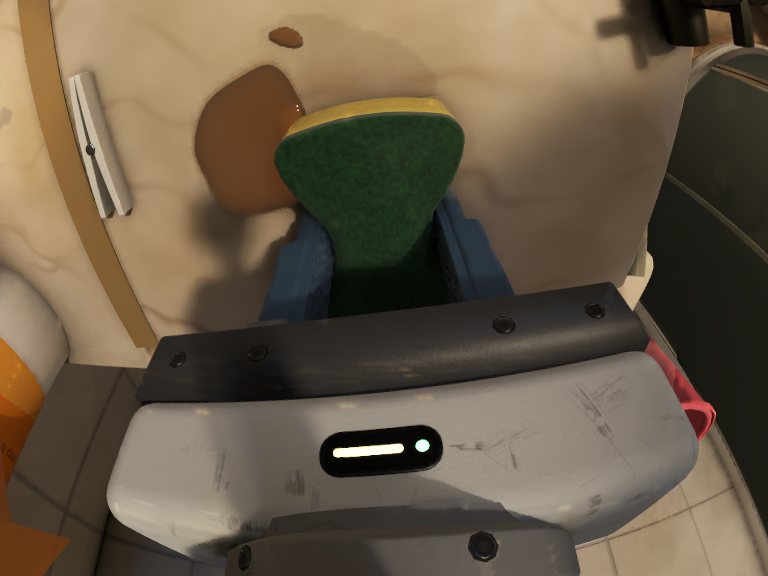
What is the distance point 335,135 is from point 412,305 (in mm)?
79

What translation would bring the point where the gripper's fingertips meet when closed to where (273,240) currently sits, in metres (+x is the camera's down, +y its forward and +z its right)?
(0.008, 0.014, -0.052)

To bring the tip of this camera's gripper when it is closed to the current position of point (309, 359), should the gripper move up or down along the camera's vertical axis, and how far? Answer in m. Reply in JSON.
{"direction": "down", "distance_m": 0.045}

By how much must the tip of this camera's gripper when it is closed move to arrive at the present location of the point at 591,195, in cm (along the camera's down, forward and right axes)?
(-1.5, 0.4, 10.5)

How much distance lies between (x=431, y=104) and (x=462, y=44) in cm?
3.1

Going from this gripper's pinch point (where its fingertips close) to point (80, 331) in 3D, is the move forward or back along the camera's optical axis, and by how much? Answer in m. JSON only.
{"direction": "forward", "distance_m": 0.055}

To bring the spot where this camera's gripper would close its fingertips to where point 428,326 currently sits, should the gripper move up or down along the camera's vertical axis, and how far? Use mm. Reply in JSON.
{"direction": "down", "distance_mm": 39}

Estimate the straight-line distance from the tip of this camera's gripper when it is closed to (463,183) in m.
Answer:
0.040

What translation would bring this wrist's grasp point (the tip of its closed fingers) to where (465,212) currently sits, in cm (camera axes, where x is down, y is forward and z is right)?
(-0.4, 0.9, 3.9)

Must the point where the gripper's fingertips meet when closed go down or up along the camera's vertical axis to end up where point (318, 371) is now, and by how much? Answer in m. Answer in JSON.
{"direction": "down", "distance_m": 0.047}

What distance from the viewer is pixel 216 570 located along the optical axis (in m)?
0.363

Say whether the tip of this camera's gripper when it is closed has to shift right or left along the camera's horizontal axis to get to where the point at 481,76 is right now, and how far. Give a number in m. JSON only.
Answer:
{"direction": "right", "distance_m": 0.040}

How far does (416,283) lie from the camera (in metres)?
0.154

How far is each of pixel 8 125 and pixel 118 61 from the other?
0.094 m

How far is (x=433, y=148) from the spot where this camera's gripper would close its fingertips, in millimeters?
49

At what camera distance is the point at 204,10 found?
0.106 metres

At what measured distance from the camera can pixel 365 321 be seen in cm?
7.8

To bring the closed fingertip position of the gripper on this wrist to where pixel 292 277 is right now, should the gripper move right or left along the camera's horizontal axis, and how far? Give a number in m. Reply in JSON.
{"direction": "left", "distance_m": 0.027}

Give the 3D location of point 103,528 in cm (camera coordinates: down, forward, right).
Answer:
(35.2, 36.1, -41.1)

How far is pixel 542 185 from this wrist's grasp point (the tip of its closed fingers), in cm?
7.8
